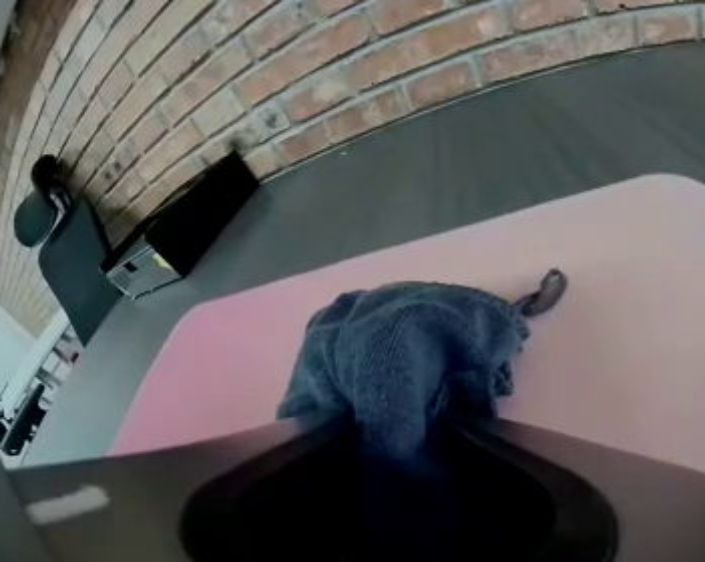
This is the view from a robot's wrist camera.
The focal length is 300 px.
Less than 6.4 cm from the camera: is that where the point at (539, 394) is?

no

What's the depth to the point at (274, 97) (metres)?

I'd say 0.447 m.

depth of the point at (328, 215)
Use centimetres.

Around 30.5 cm.

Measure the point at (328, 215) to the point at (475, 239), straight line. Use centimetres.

Roughly 17.2 cm in a straight line.

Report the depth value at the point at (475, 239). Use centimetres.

About 17.0 cm from the camera.

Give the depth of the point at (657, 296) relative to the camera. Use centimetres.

Looks like 8.9 cm.

